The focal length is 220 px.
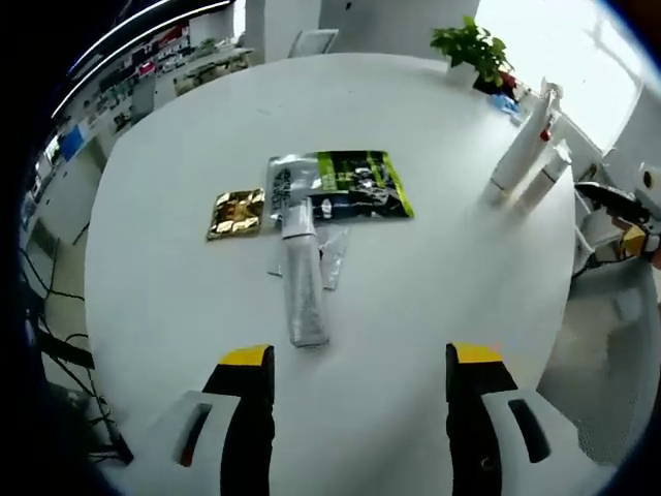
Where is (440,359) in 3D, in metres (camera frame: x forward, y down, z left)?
(0.158, 0.088, -0.074)

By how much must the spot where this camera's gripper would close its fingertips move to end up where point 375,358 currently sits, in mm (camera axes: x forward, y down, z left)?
(32, 30, -20)

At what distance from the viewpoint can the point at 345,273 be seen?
7.45 inches

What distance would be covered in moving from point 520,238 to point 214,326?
14.45 inches

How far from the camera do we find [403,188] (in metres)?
0.248

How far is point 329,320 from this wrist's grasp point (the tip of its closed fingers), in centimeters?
4.6

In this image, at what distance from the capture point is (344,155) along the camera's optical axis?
10.41 inches

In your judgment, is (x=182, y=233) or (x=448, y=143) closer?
(x=182, y=233)

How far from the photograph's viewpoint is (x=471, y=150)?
328 millimetres

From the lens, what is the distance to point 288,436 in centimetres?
11.7

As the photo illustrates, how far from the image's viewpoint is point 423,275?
0.195 meters

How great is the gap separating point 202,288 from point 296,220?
4.35 inches

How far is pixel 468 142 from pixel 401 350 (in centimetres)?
39.7

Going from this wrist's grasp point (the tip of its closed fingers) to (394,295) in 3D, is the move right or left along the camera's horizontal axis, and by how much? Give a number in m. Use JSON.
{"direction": "right", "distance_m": 0.038}

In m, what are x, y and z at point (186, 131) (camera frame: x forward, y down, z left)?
(0.300, -0.253, 0.344)

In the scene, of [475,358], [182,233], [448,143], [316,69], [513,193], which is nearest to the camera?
[475,358]

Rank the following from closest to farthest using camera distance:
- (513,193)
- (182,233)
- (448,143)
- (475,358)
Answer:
1. (475,358)
2. (182,233)
3. (513,193)
4. (448,143)

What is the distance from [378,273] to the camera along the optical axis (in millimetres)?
192

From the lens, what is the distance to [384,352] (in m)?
0.159

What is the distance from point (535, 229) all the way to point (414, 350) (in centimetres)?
27.6

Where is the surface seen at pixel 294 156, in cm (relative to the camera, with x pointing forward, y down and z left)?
(25.9, -12.7, 7.5)

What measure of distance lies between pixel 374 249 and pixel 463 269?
0.310 feet

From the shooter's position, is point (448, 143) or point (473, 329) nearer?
point (473, 329)

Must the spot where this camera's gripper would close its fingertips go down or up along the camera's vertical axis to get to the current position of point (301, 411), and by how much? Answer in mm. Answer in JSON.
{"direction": "down", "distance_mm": 68}

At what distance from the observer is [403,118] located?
1.155 ft

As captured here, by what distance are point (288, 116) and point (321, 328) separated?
0.358m
